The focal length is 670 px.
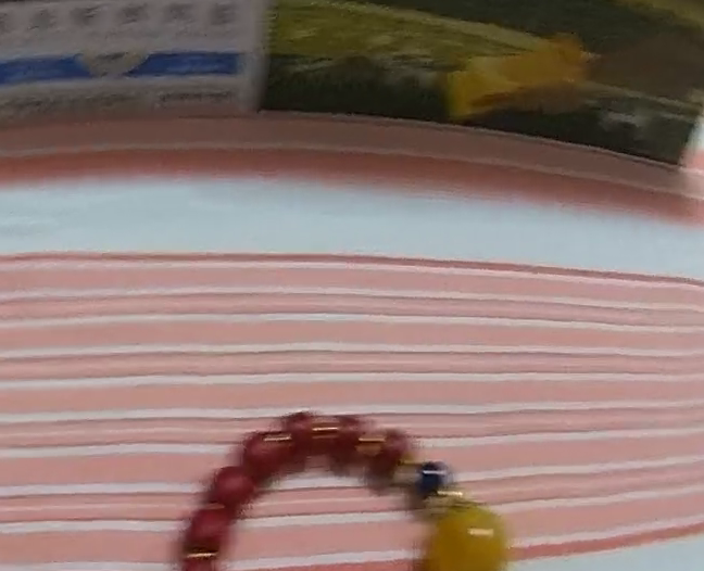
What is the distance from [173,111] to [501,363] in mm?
120

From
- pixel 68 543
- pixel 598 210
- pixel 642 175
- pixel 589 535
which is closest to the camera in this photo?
pixel 68 543

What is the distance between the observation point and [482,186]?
214 millimetres

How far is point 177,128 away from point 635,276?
15.1 centimetres

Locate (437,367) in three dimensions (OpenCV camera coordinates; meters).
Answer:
(0.021, 0.019, 0.162)

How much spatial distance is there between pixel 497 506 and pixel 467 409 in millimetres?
24

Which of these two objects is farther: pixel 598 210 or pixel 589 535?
pixel 598 210

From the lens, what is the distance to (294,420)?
13.6 centimetres

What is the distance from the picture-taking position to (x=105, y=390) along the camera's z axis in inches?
5.31

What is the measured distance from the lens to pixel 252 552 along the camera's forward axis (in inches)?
4.77

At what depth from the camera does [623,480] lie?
157mm

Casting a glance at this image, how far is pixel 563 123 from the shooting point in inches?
9.36

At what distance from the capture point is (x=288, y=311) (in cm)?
16.1

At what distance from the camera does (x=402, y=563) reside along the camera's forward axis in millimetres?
128

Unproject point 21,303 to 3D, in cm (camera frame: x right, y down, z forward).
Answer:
(-7.7, 0.2, 14.4)

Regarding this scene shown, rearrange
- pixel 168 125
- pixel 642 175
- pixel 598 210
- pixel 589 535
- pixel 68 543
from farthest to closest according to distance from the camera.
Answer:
pixel 642 175
pixel 598 210
pixel 168 125
pixel 589 535
pixel 68 543

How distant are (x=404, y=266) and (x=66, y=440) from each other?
98mm

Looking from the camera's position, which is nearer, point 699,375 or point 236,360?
point 236,360

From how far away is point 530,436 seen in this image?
15.7 cm

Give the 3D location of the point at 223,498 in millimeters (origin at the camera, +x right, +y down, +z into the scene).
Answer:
(-24, 40, 121)

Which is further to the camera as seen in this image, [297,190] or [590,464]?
[297,190]

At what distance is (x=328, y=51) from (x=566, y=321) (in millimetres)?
103

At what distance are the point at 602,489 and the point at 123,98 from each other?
0.170 m
